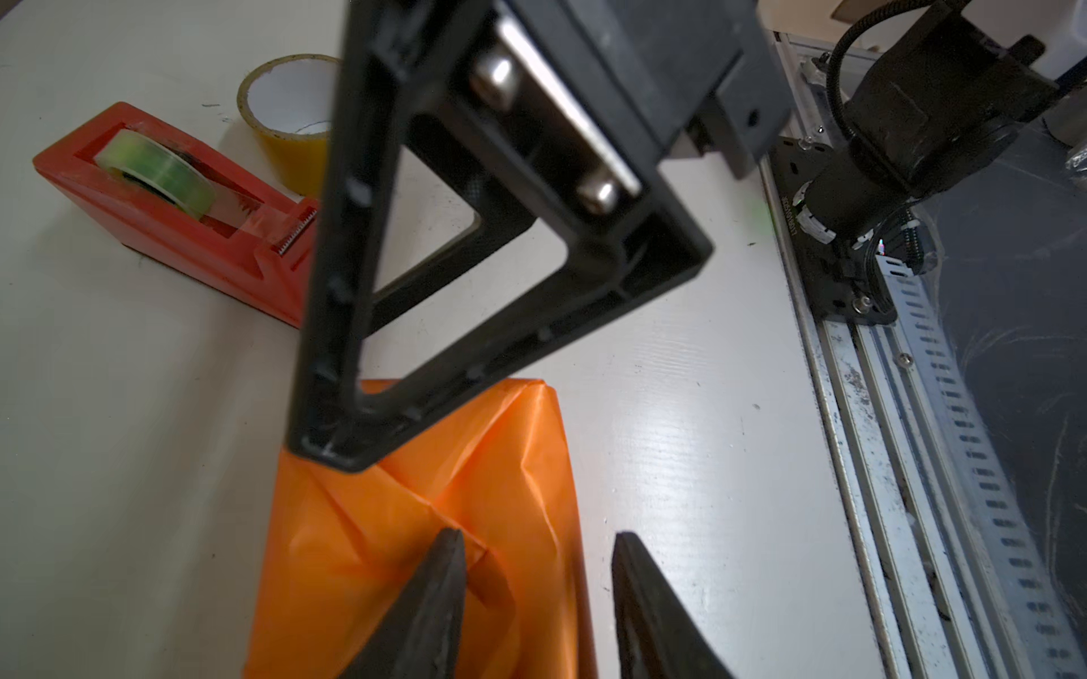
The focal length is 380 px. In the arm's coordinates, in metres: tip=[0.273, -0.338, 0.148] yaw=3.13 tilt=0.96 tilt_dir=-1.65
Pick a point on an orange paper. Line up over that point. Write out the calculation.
Orange paper: pixel (481, 477)
Going straight down, the gripper lands at: (538, 558)
Offset right in the picture ≈ -0.015 m
Offset up in the picture ≈ 0.018 m
Picture right, in the arm's axes = (cos(yaw), sin(yaw)) = (cos(3.13), sin(3.13)) = (-1.000, 0.012)
Picture up, in the arm's axes = (-sin(yaw), cos(yaw)) = (-0.012, -1.000)
Move = offset right × picture right + offset up × picture up = -0.015 × (-1.000, 0.012) + 0.018 × (-0.012, -1.000) = (0.015, -0.018) m
New position = tip + move = (0.273, -0.338) + (0.015, -0.018) = (0.288, -0.356) m
Length of the move = √(0.015² + (-0.018)²) = 0.023 m
Lined up already (within 0.02 m)? 0.023 ≥ 0.02, so no
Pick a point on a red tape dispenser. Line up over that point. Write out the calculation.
Red tape dispenser: pixel (167, 194)
Going straight down, the gripper lands at: (538, 558)
Offset right in the picture ≈ -0.195 m
Offset up in the picture ≈ 0.162 m
Picture right, in the arm's axes = (cos(yaw), sin(yaw)) = (cos(3.13), sin(3.13)) = (-1.000, 0.012)
Picture up, in the arm's axes = (-sin(yaw), cos(yaw)) = (-0.012, -1.000)
Move = offset right × picture right + offset up × picture up = -0.195 × (-1.000, 0.012) + 0.162 × (-0.012, -1.000) = (0.193, -0.164) m
New position = tip + move = (0.273, -0.338) + (0.193, -0.164) = (0.466, -0.502) m
Length of the move = √(0.193² + (-0.164)²) = 0.253 m
Lined up already (within 0.02 m)? 0.253 ≥ 0.02, so no
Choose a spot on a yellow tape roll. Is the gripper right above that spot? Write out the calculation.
Yellow tape roll: pixel (285, 95)
Going straight down, the gripper lands at: (538, 558)
Offset right in the picture ≈ -0.186 m
Offset up in the picture ≈ 0.292 m
Picture right, in the arm's axes = (cos(yaw), sin(yaw)) = (cos(3.13), sin(3.13)) = (-1.000, 0.012)
Picture up, in the arm's axes = (-sin(yaw), cos(yaw)) = (-0.012, -1.000)
Move = offset right × picture right + offset up × picture up = -0.186 × (-1.000, 0.012) + 0.292 × (-0.012, -1.000) = (0.182, -0.294) m
New position = tip + move = (0.273, -0.338) + (0.182, -0.294) = (0.455, -0.632) m
Length of the move = √(0.182² + (-0.294)²) = 0.346 m
Lined up (within 0.02 m)? 0.346 ≥ 0.02, so no
